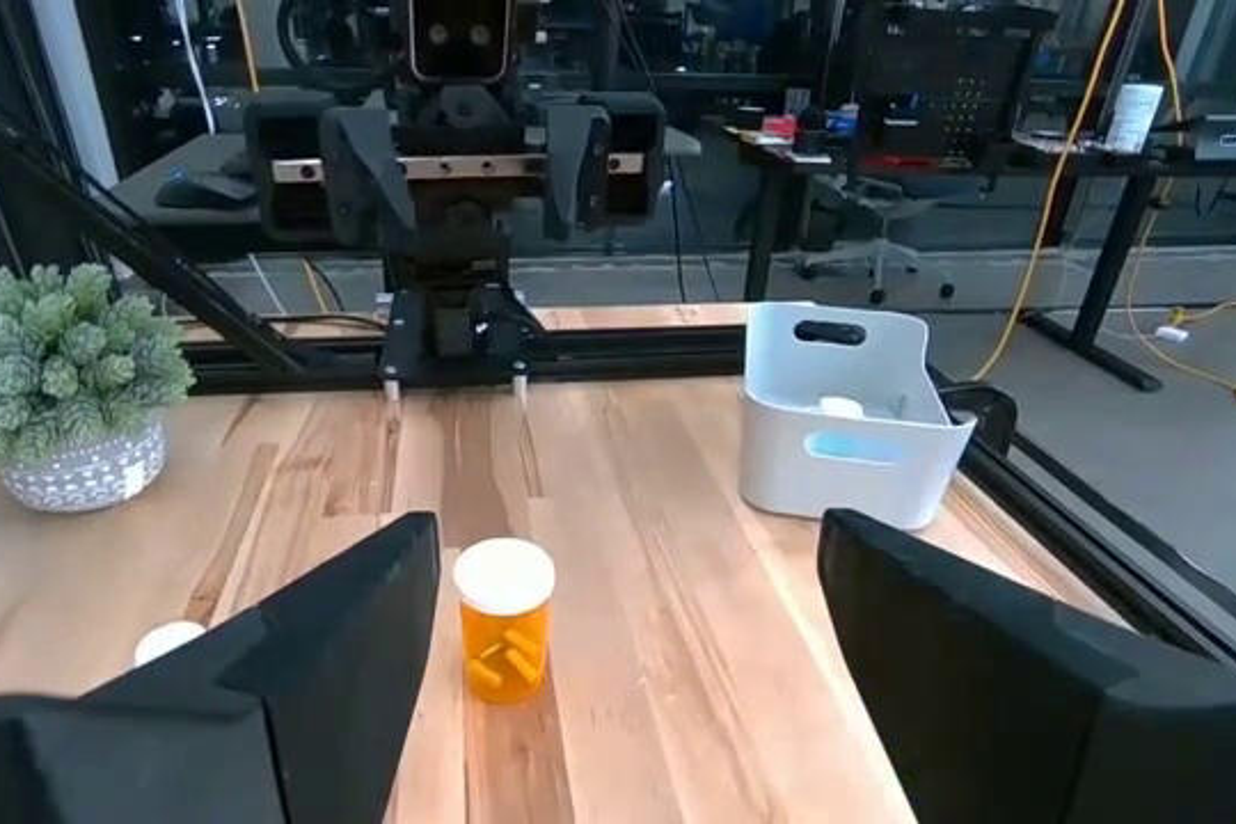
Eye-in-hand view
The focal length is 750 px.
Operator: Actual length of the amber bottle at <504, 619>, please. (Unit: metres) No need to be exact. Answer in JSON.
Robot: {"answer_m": 0.08}
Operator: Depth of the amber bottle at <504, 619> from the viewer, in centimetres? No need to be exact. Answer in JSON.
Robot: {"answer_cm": 32}
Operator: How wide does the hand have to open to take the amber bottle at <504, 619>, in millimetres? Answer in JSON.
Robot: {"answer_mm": 38}
